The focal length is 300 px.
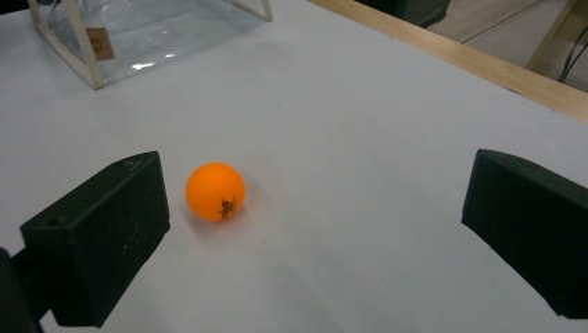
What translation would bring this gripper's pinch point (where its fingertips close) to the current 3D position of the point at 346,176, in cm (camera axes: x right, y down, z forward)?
(3.4, 0.2, 13.1)

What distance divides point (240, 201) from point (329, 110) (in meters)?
0.146

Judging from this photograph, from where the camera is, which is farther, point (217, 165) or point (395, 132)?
point (395, 132)

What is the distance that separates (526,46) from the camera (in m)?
1.805

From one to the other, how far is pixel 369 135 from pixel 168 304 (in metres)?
0.207

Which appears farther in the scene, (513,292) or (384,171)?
(384,171)

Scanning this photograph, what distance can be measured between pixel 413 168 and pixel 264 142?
13.0 centimetres

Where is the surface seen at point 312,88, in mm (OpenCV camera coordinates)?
(21, -84, 324)

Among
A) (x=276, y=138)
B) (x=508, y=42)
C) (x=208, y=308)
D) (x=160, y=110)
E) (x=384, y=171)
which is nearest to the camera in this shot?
(x=208, y=308)

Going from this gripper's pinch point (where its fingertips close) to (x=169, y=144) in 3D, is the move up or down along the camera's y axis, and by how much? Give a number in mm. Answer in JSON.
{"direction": "up", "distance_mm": 25}

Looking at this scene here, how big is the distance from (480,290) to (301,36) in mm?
346

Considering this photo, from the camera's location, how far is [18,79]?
33.3cm

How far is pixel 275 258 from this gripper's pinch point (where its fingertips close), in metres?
0.103

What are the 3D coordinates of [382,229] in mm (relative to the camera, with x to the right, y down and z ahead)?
(62, 45, 212)

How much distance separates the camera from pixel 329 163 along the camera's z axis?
25.3 cm

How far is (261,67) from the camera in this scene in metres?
0.351

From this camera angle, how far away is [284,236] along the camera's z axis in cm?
20.8

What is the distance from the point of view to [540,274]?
69 mm

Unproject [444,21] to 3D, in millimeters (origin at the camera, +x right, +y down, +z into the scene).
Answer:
(1012, -970, 2006)

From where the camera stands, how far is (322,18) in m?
0.437

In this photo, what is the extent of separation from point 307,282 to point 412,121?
187 millimetres

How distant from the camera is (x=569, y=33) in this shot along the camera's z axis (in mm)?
1138

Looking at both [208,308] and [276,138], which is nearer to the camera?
[208,308]

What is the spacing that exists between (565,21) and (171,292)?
5.170 feet

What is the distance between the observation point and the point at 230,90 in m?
0.321

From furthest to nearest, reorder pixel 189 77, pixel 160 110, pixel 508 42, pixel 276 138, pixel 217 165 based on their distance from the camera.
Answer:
pixel 508 42 > pixel 189 77 > pixel 160 110 > pixel 276 138 > pixel 217 165

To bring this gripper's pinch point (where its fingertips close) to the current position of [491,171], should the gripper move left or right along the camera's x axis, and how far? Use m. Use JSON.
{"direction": "right", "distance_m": 0.044}
